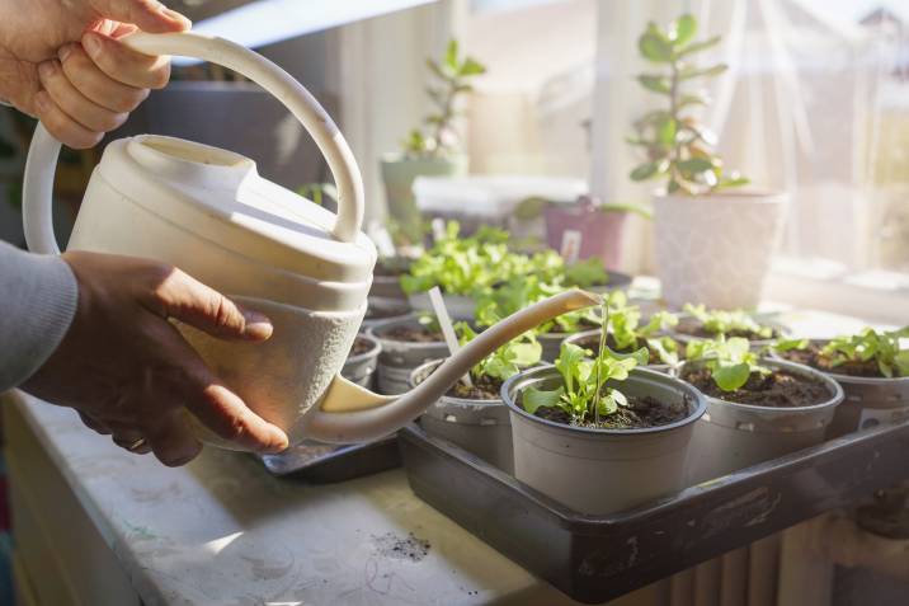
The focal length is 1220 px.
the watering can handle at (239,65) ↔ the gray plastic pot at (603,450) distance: 33.6cm
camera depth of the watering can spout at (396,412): 78.4cm
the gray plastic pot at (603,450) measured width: 11.5cm
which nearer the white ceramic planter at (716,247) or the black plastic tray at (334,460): The black plastic tray
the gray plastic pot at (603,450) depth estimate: 79.7cm
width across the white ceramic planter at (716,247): 16.5cm
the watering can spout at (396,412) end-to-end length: 20.7cm
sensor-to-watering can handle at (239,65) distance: 71.8cm
